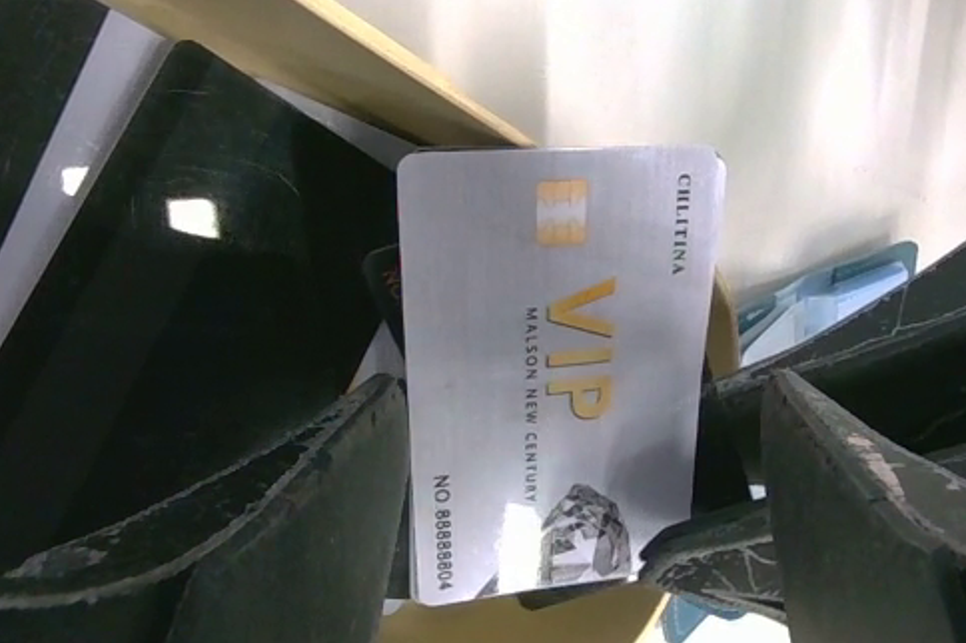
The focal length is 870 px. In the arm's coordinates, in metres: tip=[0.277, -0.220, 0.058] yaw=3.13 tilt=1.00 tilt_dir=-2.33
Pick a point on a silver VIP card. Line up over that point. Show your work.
Silver VIP card: at (557, 238)
Spot straight below the gripper: (559, 383)
Gap right in the image ≈ -0.002 m
Gap up in the image ≈ 0.026 m
Image right, in the arm's axes = (cos(yaw), sin(yaw)) = (cos(3.13), sin(3.13)) = (-1.000, 0.012)
Image up, in the arm's axes = (-sin(yaw), cos(yaw)) = (-0.012, -1.000)
Move = gap right × image right + gap up × image up = -0.002 × (-1.000, 0.012) + 0.026 × (-0.012, -1.000) = (0.002, -0.026) m
Goal = tip + move = (0.277, -0.220) + (0.002, -0.026) = (0.279, -0.246) m
Distance to move = √(0.002² + (-0.026)²) = 0.026 m
Lined up to begin with (within 0.02 m)? 0.026 ≥ 0.02, so no
